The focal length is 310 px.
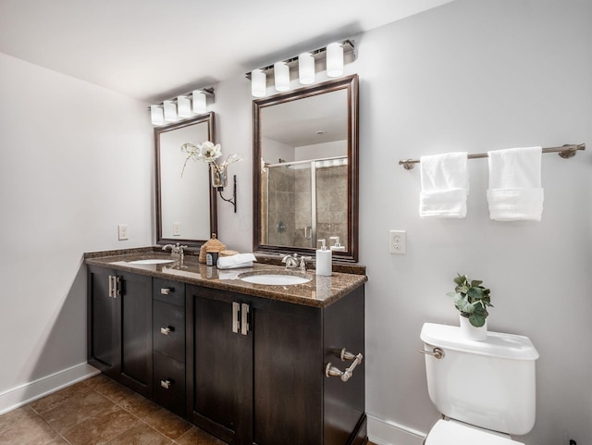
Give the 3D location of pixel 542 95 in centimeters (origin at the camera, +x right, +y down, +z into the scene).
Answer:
(101, -52, 127)

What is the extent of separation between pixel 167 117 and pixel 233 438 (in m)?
2.25

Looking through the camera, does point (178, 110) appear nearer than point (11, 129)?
No

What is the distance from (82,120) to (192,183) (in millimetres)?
874

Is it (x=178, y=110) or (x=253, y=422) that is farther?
(x=178, y=110)

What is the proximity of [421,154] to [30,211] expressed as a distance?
237cm

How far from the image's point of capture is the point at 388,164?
1594 mm

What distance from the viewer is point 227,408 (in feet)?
4.91

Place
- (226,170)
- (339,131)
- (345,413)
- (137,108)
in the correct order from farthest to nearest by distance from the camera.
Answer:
(137,108), (226,170), (339,131), (345,413)

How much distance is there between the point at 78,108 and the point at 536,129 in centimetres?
276

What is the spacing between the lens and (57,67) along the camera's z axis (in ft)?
6.74

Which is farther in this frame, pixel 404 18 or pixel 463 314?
pixel 404 18

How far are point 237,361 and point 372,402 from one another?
775 mm

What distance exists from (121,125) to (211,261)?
1405mm

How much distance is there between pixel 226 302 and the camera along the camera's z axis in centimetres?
148

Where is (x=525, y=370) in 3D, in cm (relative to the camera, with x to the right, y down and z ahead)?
(85, 54, 114)

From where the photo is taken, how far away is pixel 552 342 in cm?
126

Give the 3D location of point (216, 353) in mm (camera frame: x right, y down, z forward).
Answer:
(-391, 649, 1528)

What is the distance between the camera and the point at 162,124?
2.56 meters

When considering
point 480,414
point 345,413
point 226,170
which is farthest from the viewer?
point 226,170

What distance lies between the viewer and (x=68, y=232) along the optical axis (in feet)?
7.12

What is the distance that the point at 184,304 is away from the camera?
165cm

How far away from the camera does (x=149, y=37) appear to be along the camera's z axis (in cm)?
171
